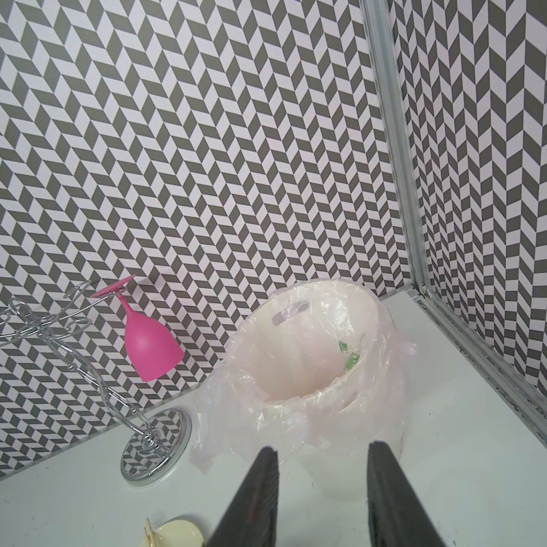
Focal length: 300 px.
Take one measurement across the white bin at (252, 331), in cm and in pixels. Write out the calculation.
Actual size ≈ 20.8 cm
Edges: (291, 458), (325, 280)
Size in pixels = sqrt((325 - 291)^2 + (458 - 280)^2) = 181 px
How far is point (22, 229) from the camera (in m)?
0.515
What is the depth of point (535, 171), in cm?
31.5
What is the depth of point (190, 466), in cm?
56.3
